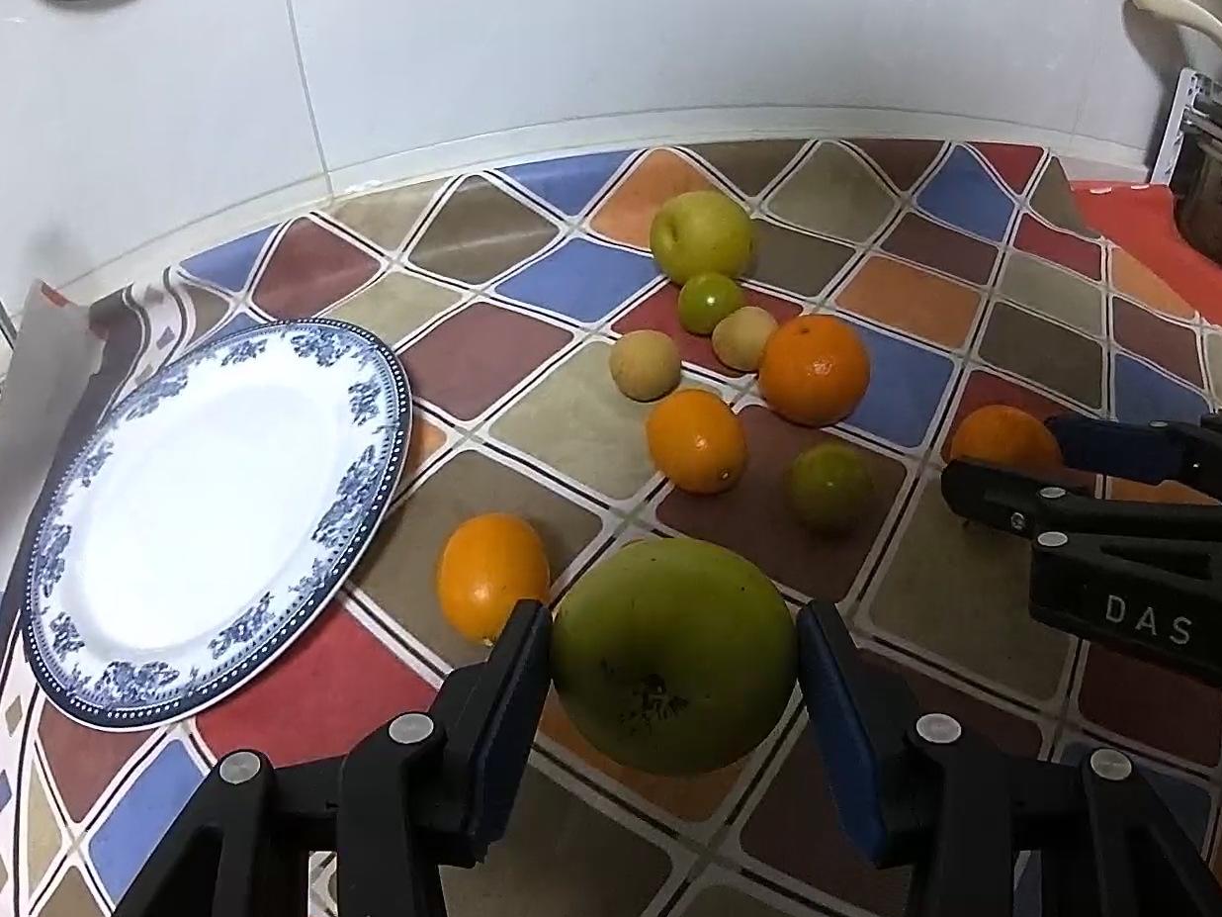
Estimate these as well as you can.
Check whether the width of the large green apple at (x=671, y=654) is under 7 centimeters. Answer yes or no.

Yes.

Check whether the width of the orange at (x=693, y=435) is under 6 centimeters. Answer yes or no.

Yes.

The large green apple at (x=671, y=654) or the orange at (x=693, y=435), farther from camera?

orange

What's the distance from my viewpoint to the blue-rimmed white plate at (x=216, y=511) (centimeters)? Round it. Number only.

20

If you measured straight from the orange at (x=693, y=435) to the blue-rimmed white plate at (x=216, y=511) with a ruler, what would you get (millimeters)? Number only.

194

